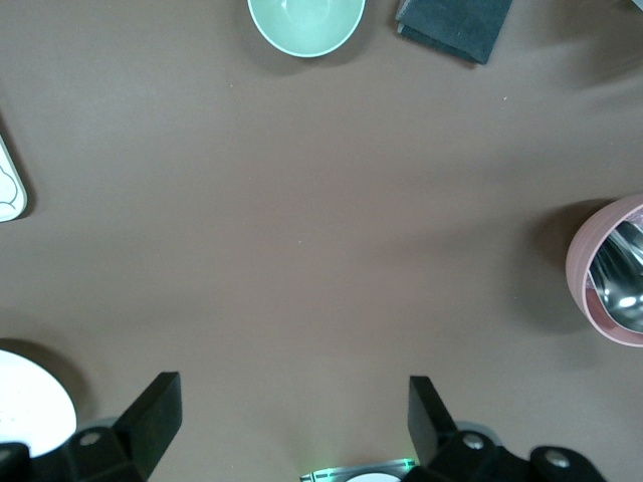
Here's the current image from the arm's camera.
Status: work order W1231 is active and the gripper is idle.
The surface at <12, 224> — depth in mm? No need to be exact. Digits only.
506
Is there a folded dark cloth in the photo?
Yes, a folded dark cloth lies near the top edge.
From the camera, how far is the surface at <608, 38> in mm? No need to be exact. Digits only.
451
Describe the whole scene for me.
The camera looks down on a plain grey-brown surface that is mostly empty in the middle. Various household items sit around the edges, several of them cut off by the frame. Two black gripper fingers reach in from the bottom.
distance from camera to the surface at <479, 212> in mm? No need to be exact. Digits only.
514
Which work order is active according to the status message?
The active work order is W1231.
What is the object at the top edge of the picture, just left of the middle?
It is a light green bowl, partly cut off by the edge of the picture.
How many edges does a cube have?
Twelve edges
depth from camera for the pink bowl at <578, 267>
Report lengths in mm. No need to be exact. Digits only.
471
